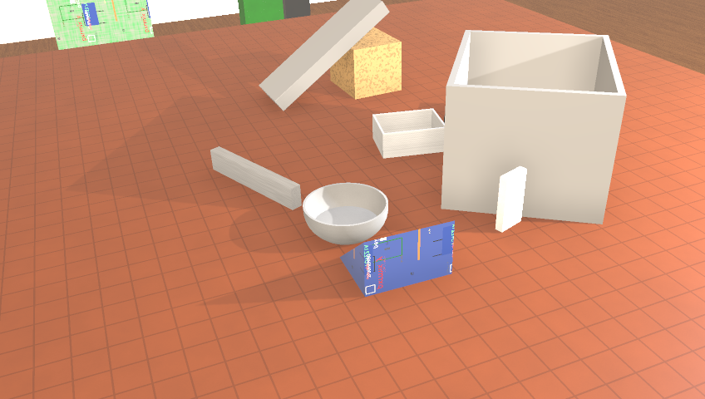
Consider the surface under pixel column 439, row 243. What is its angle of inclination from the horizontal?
90°
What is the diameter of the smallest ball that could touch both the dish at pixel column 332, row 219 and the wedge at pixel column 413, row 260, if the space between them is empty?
10 millimetres
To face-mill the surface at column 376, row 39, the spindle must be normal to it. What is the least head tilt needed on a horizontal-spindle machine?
90°
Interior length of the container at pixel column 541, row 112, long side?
164 millimetres
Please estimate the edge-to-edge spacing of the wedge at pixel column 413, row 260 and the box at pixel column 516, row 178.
69 millimetres
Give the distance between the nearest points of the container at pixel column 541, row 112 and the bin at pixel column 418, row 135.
10 millimetres
